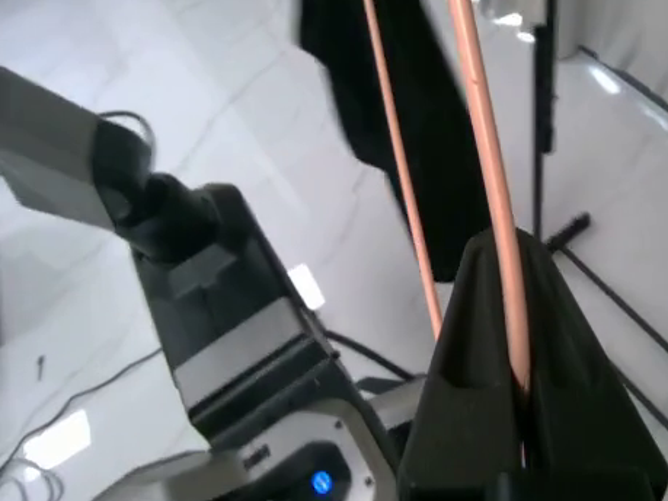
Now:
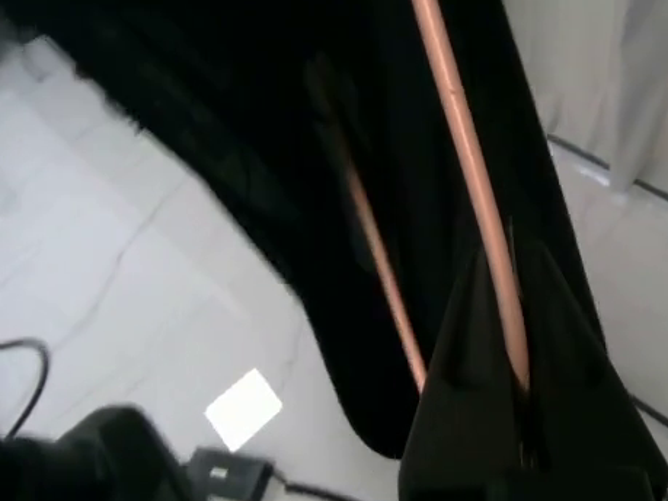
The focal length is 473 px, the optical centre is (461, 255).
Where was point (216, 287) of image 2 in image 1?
[288, 162]
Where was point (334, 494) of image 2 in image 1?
[367, 349]
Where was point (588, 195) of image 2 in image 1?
[646, 136]
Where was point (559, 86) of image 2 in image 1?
[640, 21]
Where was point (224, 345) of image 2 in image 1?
[289, 212]
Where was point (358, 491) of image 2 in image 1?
[390, 351]
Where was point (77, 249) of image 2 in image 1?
[175, 111]
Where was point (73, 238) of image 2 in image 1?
[173, 101]
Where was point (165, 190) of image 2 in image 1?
[255, 70]
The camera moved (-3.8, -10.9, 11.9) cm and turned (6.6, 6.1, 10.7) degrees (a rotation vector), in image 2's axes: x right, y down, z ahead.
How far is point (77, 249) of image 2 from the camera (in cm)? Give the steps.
Same point in image 1: (175, 111)
Lens distortion: too large to triangulate
Estimated depth ~ 169.4 cm
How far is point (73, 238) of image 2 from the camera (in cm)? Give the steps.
Same point in image 1: (173, 101)
Lens distortion: too large to triangulate
Estimated depth ~ 173.3 cm
